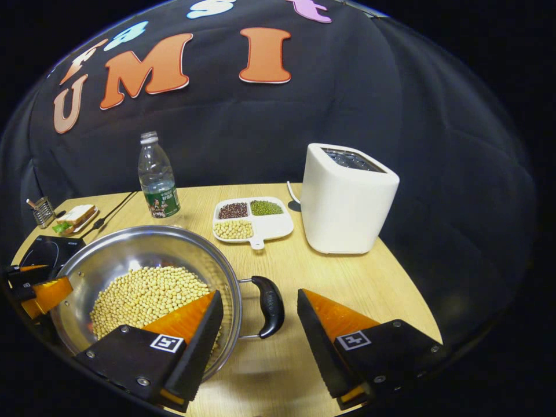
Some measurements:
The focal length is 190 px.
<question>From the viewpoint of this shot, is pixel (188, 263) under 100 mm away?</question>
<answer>No.</answer>
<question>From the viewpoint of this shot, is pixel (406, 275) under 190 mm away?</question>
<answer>No.</answer>
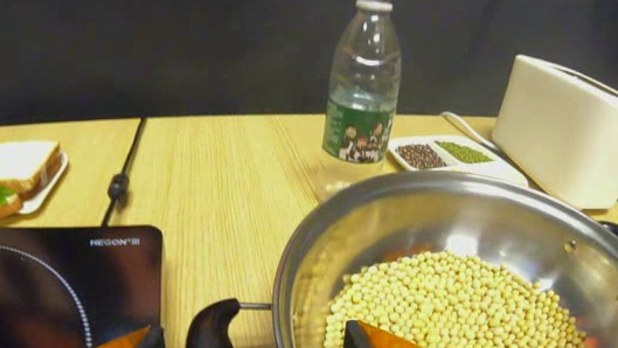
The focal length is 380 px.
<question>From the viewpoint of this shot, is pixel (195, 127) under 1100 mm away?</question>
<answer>Yes.</answer>
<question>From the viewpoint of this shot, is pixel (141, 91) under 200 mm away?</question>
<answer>No.</answer>
